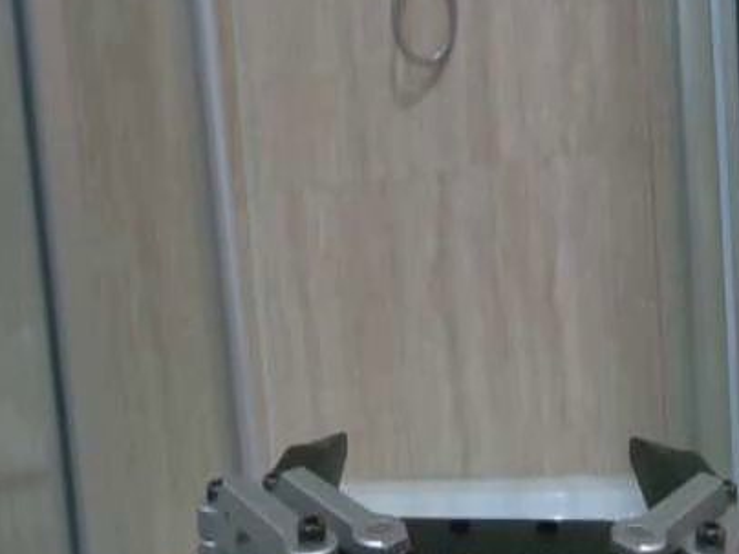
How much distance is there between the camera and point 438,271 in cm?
106.8

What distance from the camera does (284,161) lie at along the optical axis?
1.152 m

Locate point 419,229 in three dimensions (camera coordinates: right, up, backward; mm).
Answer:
(94, 64, -1075)

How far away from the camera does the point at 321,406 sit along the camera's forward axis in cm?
114.6

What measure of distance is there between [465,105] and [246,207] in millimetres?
427

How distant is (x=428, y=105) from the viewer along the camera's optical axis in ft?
3.491

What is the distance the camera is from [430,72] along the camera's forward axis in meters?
1.061

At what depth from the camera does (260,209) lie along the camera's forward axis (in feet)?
3.834

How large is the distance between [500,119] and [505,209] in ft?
0.390

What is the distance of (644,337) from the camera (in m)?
0.956

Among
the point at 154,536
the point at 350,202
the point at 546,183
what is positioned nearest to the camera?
the point at 154,536

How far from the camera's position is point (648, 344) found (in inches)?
37.58

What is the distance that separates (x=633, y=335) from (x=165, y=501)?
2.491ft

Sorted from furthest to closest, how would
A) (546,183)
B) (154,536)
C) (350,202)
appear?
(350,202) > (546,183) > (154,536)

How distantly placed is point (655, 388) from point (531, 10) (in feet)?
1.751

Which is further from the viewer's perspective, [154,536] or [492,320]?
[492,320]

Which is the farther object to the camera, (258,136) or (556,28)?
(258,136)

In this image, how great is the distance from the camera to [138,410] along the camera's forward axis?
89.0cm

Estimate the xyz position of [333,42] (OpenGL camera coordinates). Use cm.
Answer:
(-6.2, 32.4, -111.6)

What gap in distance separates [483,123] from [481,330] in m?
0.274

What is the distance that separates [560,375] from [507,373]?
9.2 centimetres

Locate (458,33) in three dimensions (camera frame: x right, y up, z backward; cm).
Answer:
(15.9, 32.5, -104.3)

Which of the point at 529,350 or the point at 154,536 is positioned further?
the point at 529,350
